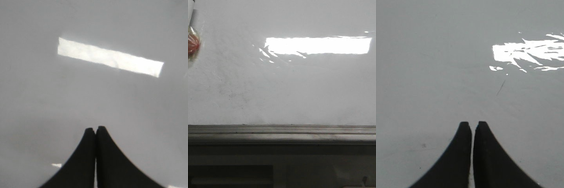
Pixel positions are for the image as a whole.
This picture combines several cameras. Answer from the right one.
Should you shift left or right to be lined up with the short thin dark stroke at pixel [500, 88]?
Right.

Give the along-axis distance from the fingertip plane to the short thin dark stroke at pixel [500, 88]. [cm]
9.9 centimeters.

